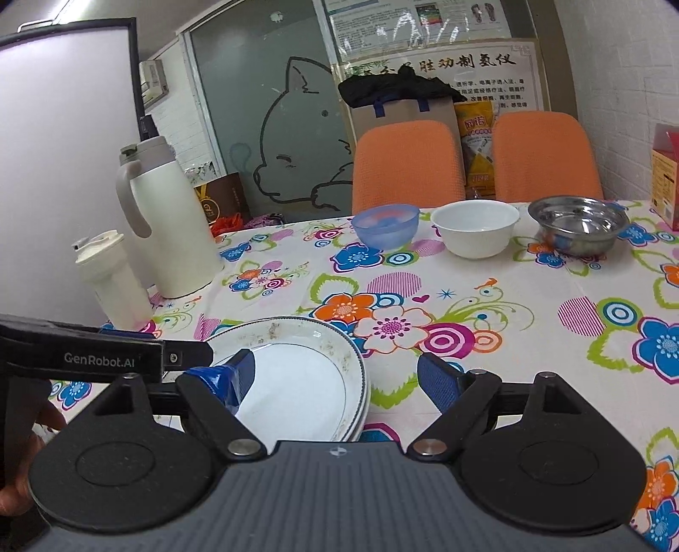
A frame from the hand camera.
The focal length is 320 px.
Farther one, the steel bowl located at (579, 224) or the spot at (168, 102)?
spot at (168, 102)
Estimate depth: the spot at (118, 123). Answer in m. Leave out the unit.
0.571
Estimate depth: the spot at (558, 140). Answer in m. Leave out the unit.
0.719
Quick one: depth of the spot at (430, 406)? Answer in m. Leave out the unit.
0.217
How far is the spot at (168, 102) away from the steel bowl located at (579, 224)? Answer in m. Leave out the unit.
2.269
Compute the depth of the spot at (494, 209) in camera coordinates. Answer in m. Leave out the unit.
0.370
